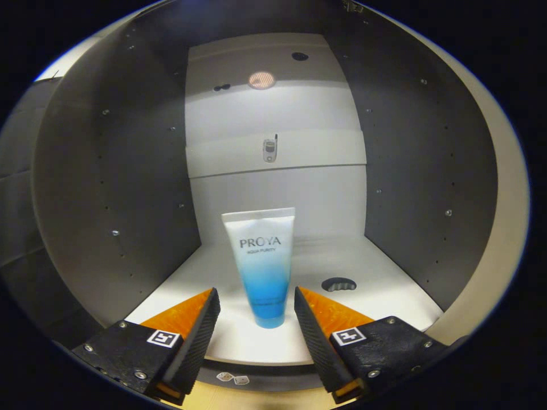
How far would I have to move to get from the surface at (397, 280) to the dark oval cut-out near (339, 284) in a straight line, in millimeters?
Close to 82mm.
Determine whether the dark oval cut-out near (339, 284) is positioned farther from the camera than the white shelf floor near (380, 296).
Yes.
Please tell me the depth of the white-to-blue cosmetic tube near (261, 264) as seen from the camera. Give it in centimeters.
Estimated at 11.8cm.
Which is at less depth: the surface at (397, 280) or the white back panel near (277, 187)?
The surface at (397, 280) is nearer the lens.
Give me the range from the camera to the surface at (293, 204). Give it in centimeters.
I'd say 32.7cm.
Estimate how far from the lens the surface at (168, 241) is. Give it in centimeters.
24.6cm from the camera.
